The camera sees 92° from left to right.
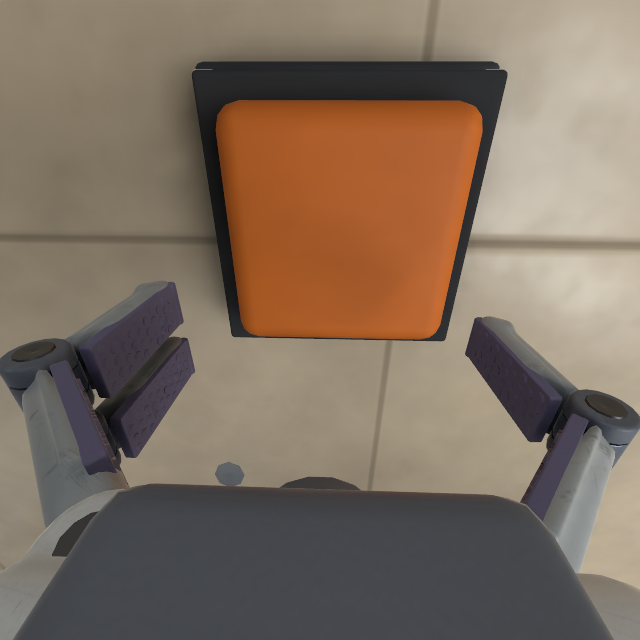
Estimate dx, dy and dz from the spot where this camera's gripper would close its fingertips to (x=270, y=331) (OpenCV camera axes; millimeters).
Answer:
(-34, 2, 63)

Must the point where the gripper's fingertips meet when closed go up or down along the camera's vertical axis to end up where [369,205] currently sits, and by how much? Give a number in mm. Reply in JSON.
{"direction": "up", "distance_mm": 63}

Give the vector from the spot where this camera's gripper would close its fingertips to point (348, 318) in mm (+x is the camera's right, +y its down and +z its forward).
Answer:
(15, -6, 56)

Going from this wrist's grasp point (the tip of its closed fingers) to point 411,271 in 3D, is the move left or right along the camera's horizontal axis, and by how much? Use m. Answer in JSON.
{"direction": "right", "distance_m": 0.048}

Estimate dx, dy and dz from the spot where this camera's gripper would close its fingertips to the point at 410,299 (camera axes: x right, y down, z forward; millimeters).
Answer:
(50, -17, 49)

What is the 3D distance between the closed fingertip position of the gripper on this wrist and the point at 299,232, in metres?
0.062

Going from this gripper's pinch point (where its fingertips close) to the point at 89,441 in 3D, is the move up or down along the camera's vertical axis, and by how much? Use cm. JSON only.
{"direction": "down", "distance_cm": 1.6}

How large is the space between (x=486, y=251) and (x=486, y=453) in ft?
0.796

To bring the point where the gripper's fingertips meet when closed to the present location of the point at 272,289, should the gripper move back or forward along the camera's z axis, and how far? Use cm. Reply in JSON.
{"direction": "forward", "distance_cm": 4.8}

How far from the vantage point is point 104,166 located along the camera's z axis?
22.3 centimetres

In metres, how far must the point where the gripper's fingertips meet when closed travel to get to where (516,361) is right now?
0.069

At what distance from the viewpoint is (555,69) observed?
190 mm

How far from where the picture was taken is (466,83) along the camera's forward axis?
0.155 metres

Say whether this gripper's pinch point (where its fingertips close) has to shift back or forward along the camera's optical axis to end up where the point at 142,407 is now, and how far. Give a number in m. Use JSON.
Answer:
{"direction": "back", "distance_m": 0.028}

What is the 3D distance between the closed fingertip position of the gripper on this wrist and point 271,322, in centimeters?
6.7

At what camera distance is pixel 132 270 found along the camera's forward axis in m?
0.261

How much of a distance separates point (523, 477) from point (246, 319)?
0.392m

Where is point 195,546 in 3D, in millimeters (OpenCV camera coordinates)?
(-7, 13, 18)

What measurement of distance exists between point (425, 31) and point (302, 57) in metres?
0.074

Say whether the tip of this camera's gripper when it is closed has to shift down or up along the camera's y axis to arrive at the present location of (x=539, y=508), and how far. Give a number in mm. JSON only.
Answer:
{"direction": "down", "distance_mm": 30}
